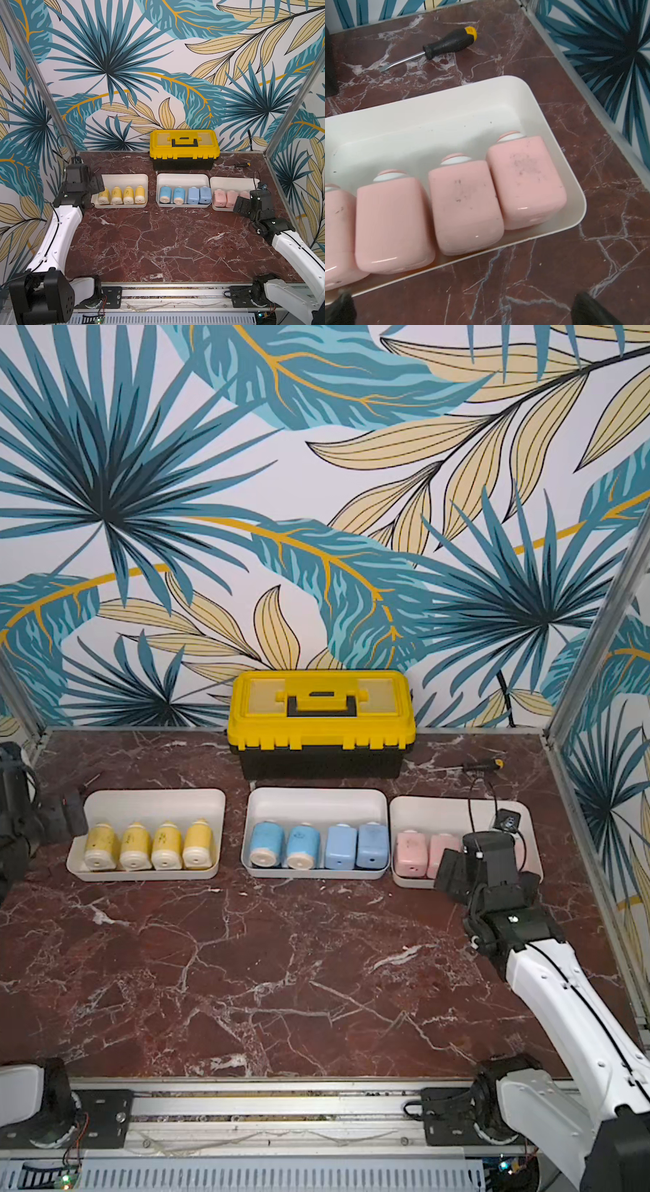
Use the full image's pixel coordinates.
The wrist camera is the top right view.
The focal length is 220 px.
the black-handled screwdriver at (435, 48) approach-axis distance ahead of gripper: 32.7 cm
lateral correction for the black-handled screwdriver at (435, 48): left
